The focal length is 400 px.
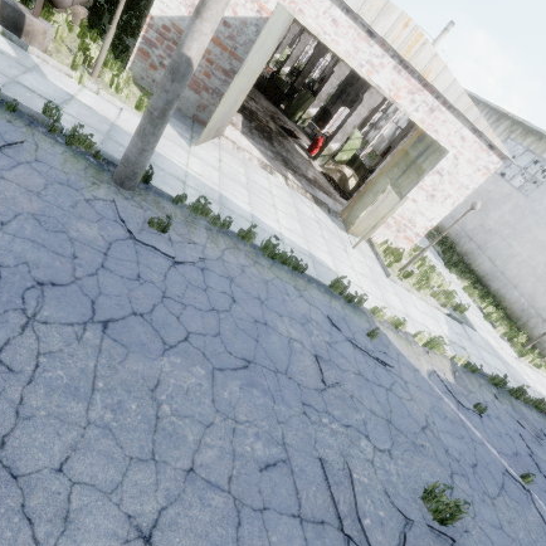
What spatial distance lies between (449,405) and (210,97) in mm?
11436

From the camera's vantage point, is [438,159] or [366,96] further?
[366,96]

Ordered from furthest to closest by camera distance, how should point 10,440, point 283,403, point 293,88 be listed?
point 293,88
point 283,403
point 10,440

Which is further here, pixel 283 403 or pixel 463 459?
pixel 463 459

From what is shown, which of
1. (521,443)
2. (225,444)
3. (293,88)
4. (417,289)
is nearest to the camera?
(225,444)

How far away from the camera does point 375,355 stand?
9.51 metres

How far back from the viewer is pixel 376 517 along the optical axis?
219 inches

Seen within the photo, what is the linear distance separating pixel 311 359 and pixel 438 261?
17.8 metres

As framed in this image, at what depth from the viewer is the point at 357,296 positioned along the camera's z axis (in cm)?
1068

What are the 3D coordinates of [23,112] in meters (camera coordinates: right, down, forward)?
(-4.72, -2.99, 7.46)

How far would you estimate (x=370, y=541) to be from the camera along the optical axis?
505 centimetres

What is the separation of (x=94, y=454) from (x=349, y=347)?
631 cm

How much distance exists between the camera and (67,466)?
3437 millimetres

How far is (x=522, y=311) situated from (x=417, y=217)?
1081cm

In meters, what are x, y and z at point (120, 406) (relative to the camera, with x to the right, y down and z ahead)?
(-1.73, 1.53, 4.26)

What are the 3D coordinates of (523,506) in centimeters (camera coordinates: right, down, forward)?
(534, 505, 880)

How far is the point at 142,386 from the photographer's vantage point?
184 inches

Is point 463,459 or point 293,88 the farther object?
point 293,88

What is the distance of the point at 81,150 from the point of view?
7810 millimetres

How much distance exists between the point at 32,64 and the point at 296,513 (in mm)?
10601

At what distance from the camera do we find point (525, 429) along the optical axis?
1240 centimetres

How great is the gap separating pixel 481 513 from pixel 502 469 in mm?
2383

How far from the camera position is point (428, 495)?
6.48 m
